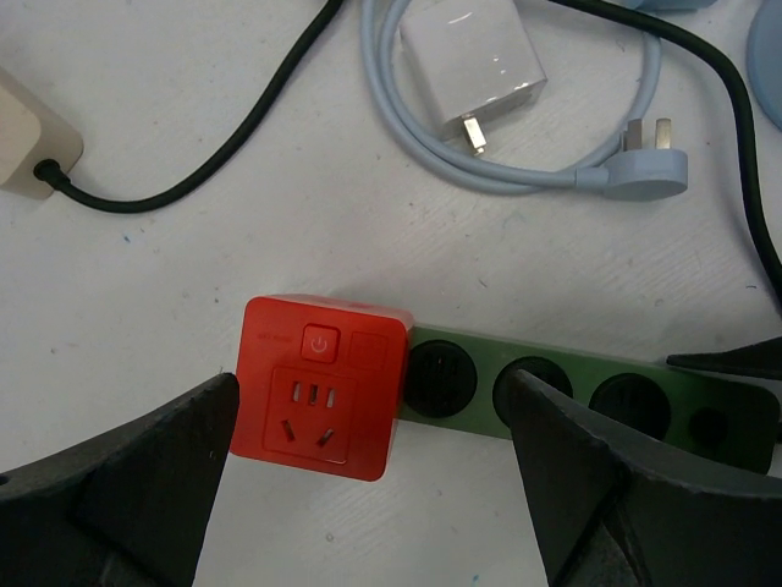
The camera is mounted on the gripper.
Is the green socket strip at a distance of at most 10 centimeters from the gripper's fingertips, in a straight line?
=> Nope
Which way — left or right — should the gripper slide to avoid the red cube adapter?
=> right
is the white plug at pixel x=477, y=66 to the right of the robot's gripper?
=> Yep
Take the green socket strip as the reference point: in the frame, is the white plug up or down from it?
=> up
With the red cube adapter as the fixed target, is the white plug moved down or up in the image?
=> down
